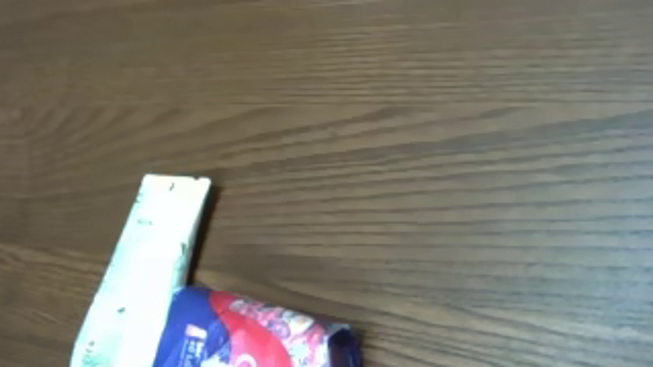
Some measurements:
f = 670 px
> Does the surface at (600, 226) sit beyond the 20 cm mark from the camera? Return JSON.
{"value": true}
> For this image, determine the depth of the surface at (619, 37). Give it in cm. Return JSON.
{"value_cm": 37.3}
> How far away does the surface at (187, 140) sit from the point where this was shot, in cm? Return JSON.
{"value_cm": 51.0}
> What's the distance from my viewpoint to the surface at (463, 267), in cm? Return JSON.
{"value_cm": 38.7}
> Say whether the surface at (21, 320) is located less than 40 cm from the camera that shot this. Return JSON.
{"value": false}
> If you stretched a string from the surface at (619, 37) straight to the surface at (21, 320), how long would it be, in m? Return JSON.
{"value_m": 0.500}
